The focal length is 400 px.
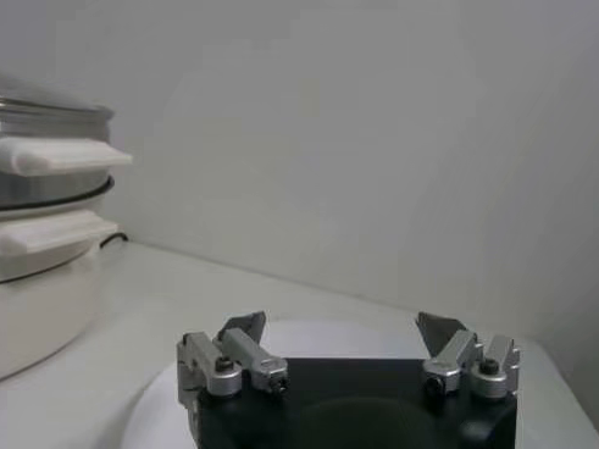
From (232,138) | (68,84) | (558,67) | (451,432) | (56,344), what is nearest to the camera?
(451,432)

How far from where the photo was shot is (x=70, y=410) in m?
0.322

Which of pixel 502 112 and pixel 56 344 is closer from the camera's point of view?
pixel 56 344

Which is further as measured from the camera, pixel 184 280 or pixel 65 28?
pixel 65 28

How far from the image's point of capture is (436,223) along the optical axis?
548 millimetres

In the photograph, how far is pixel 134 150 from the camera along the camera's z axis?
0.656 m

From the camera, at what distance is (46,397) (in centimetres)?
33.2

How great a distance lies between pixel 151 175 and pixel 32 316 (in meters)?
0.351

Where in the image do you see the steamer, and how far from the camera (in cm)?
[1, 231], 28.7 cm

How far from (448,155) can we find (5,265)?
0.486 m

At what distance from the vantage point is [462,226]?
538 mm

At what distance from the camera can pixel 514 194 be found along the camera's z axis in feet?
1.678

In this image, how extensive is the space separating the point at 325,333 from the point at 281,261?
0.198m

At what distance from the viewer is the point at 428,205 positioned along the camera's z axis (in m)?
0.545

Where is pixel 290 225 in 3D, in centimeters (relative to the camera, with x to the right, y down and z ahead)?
(-1.2, 0.1, 60.7)

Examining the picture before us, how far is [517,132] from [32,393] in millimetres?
580

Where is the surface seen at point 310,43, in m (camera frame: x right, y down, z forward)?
(0.016, -0.247, 0.546)

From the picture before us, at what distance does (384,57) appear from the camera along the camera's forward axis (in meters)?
0.522
